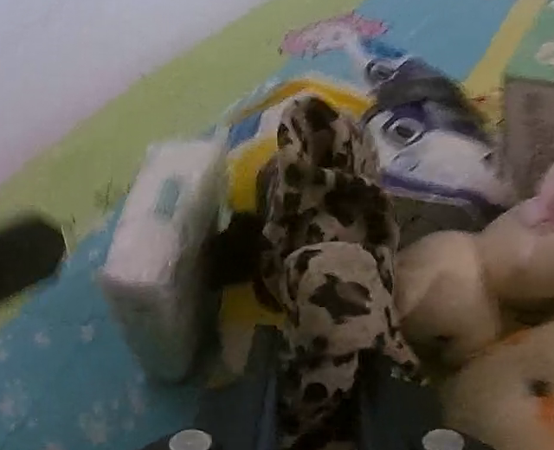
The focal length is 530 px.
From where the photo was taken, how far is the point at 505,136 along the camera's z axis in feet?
0.608

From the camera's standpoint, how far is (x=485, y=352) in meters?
0.139

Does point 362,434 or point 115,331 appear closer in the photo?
point 362,434

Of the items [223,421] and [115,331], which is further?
[115,331]

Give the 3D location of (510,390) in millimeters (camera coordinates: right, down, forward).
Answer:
(58, 43, 120)

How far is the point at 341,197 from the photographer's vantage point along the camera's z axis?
0.131 meters

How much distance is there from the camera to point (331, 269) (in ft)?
0.368

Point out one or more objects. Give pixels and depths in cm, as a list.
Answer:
- leopard-print cloth (325, 254): 11.4 cm
- plush rabbit (532, 316): 14.2 cm
- wrapped tissue pack (170, 254): 13.8 cm

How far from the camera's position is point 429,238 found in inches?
6.14

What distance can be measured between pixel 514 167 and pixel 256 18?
32.5cm

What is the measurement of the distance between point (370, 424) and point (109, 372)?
140mm

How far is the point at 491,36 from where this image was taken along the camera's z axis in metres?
0.325

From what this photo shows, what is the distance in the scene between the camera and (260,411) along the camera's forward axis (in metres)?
0.091

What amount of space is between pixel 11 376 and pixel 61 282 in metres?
0.056

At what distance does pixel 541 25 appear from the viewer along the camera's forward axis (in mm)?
189

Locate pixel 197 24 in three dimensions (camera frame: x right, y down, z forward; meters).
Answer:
(-0.074, -0.181, 0.457)

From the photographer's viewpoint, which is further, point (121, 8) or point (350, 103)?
point (121, 8)

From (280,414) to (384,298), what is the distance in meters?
0.033
